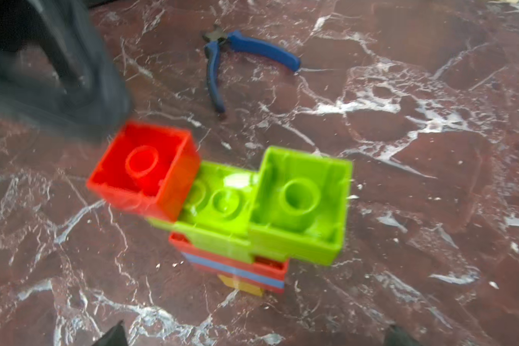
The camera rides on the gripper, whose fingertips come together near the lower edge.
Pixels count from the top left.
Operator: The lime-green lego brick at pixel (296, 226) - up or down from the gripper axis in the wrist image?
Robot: Up.
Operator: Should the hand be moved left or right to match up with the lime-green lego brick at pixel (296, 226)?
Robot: Right.
